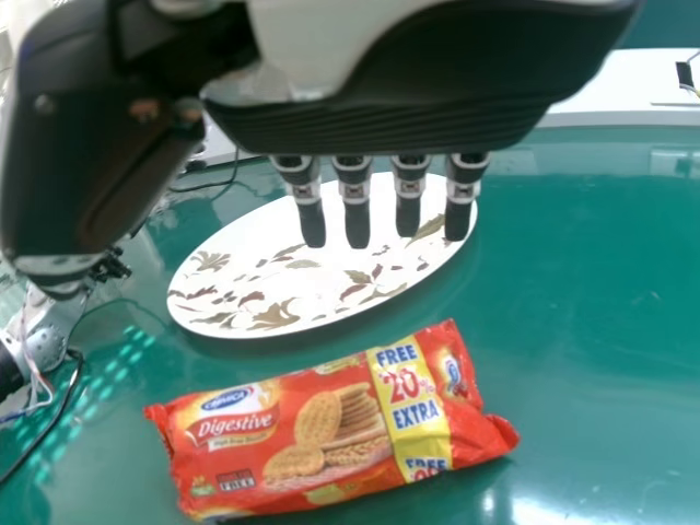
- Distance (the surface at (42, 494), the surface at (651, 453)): 13.4 in
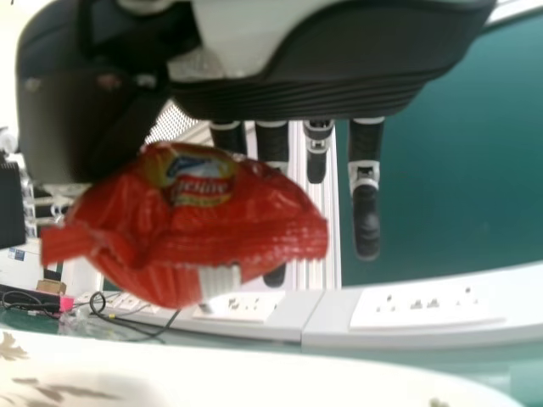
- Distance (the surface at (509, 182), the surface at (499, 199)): 1.1 in
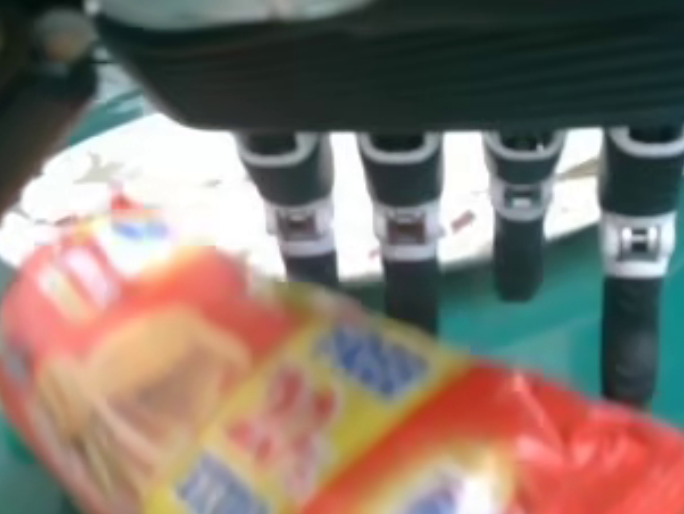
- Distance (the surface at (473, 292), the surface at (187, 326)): 5.1 in
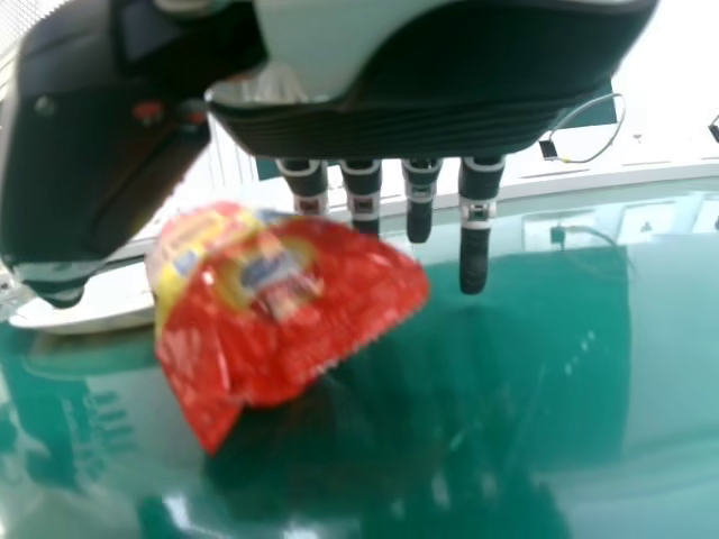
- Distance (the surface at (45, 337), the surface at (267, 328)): 8.1 in
